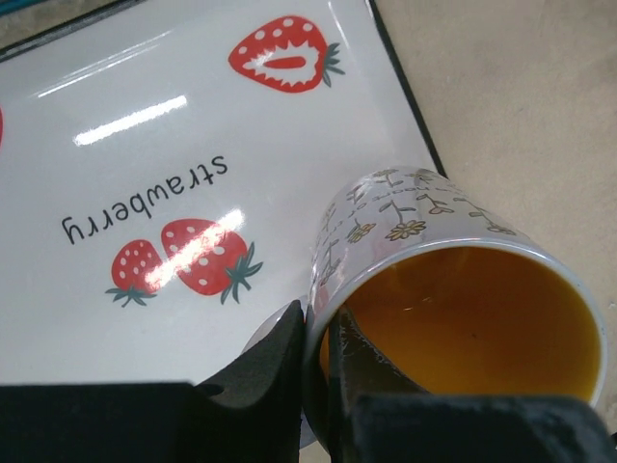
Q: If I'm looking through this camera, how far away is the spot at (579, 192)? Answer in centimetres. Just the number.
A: 27.7
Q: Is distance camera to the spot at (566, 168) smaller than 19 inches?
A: Yep
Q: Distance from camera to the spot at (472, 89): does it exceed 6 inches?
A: Yep
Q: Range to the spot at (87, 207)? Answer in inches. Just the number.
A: 10.5
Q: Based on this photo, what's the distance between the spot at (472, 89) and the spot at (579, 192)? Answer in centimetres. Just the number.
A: 10.7
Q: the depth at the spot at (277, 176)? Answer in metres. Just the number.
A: 0.268
